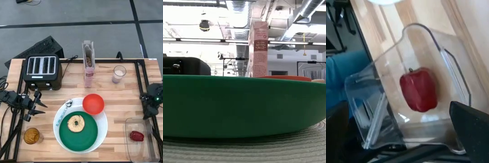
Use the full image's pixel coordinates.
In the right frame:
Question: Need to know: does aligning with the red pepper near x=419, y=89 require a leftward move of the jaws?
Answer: No

